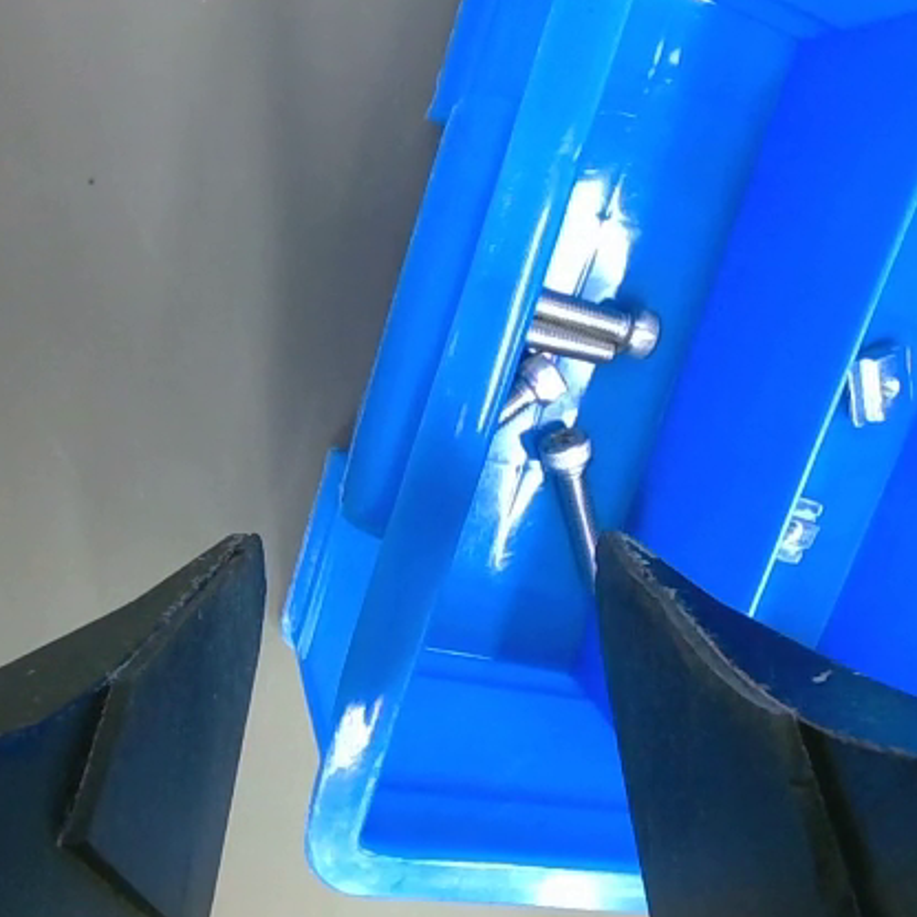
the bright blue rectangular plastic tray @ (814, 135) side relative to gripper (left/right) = Right
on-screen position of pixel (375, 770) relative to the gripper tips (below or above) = Below
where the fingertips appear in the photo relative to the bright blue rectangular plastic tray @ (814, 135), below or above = Below
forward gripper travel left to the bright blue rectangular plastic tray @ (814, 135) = 10cm
